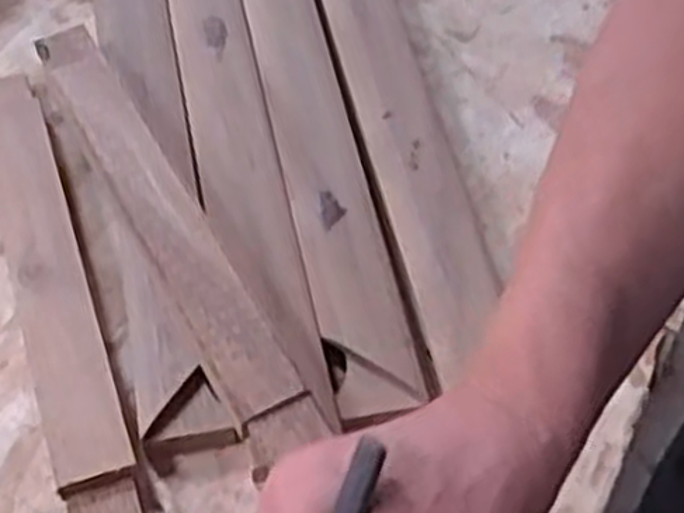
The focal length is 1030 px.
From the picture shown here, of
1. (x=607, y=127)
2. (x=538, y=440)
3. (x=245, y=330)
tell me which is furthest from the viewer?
(x=245, y=330)

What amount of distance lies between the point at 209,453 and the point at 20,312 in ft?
0.415

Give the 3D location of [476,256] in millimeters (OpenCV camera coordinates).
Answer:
(75, 0, 578)

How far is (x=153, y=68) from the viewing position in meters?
0.619

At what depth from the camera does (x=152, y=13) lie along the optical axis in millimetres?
642

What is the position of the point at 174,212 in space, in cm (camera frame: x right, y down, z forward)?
(-9.0, -2.3, 54.7)

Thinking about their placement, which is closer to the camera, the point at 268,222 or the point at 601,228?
the point at 601,228

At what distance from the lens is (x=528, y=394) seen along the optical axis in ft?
1.107

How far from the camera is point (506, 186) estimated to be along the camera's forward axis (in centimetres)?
62.1

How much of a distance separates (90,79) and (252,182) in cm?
11.2

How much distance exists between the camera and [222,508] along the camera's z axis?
507 millimetres

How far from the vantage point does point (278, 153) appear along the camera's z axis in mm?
591

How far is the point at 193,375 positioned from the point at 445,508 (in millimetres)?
224

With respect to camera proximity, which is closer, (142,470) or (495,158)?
(142,470)

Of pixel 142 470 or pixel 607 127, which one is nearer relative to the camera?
pixel 607 127

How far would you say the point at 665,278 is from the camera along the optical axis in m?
0.362

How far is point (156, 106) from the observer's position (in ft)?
1.973

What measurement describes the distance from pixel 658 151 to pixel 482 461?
125mm

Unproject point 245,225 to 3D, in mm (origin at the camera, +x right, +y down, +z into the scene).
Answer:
(-53, -17, 557)

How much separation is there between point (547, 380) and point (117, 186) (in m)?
0.293

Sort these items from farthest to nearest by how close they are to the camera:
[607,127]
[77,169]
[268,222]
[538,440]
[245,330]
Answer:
1. [77,169]
2. [268,222]
3. [245,330]
4. [607,127]
5. [538,440]

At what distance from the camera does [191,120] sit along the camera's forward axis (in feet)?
1.960

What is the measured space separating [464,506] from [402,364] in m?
0.204
